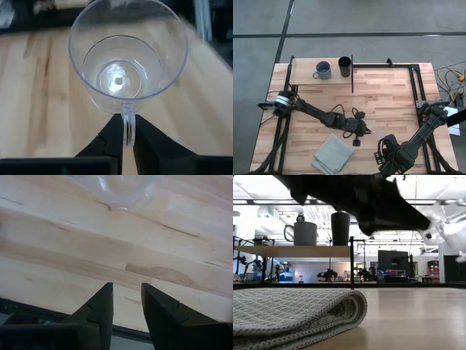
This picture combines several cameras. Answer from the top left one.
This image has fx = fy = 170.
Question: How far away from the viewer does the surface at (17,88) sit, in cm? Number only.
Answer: 27.4

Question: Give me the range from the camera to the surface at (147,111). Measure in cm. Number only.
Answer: 24.5

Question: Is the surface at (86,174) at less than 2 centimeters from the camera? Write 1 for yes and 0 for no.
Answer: 0

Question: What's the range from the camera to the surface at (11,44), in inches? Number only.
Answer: 14.2

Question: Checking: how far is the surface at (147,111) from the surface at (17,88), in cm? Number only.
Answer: 20.9

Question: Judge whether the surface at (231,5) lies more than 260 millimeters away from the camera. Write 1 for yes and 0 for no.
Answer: 1

